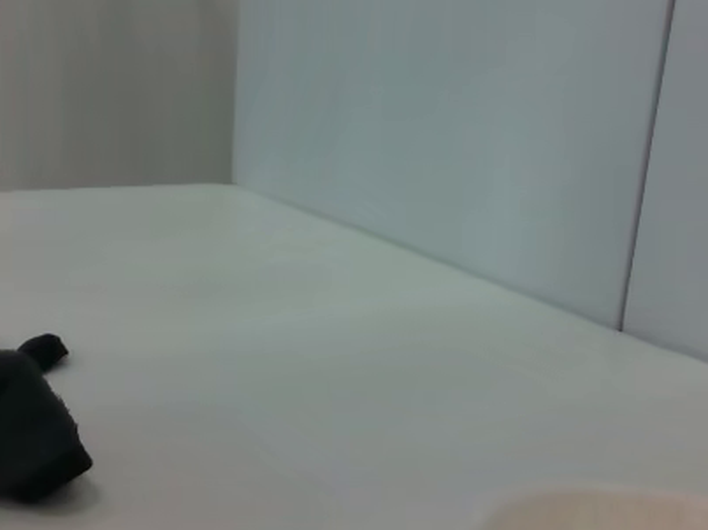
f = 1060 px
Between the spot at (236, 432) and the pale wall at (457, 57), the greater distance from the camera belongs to the pale wall at (457, 57).
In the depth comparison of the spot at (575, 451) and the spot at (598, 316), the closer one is the spot at (575, 451).
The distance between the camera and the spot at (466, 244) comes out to 0.64 m.
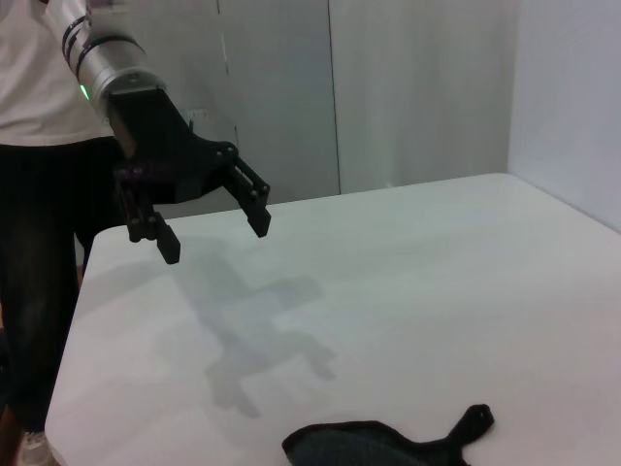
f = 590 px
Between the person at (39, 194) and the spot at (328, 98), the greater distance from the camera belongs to the spot at (328, 98).
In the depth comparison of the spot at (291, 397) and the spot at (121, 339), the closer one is the spot at (291, 397).
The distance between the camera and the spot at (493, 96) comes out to 1.14 m.
